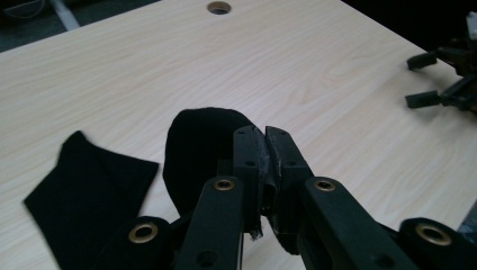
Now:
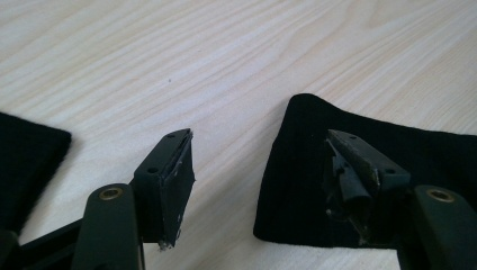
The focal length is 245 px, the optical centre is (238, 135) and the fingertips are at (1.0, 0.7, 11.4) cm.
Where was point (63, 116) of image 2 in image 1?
[159, 153]
